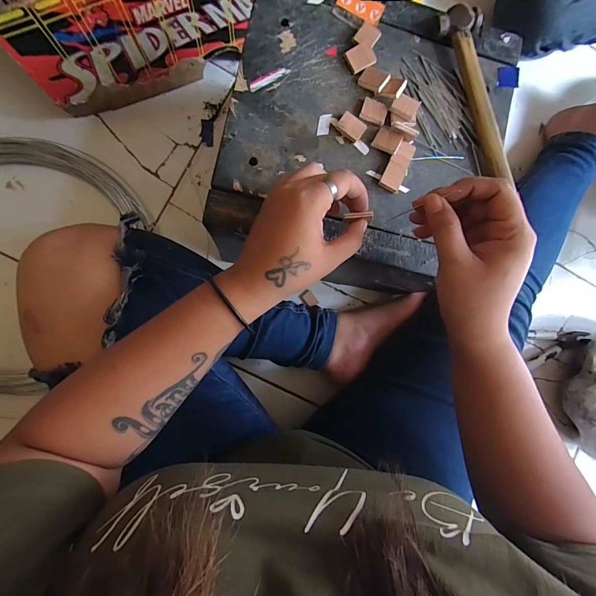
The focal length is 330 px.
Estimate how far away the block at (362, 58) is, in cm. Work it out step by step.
Edge pixels: (347, 64), (373, 50)
True span ≈ 2.8 cm
Span in the image = √((373 − 347)² + (64 − 50)²) = 30 px
Depth = focal length × true span ÷ span in the image = 330 × 2.8 ÷ 30 = 30.8 cm
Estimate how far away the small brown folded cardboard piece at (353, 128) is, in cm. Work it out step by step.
Edge pixels: (339, 119), (362, 135)
True span ≈ 2.7 cm
Span in the image = √((362 − 339)² + (135 − 119)²) = 28 px
Depth = focal length × true span ÷ span in the image = 330 × 2.7 ÷ 28 = 31.8 cm
